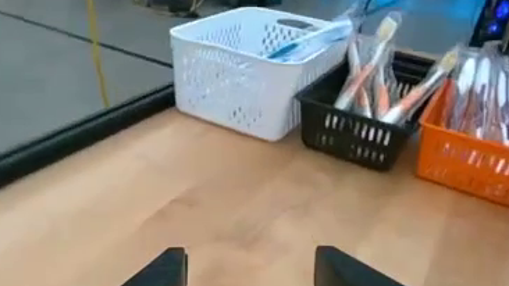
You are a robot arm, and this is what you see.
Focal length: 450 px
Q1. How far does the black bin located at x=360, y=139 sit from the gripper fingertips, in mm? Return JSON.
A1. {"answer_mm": 331}

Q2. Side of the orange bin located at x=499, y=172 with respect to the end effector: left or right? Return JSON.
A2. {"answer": "right"}

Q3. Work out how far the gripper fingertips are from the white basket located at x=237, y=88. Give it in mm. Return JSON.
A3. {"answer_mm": 343}

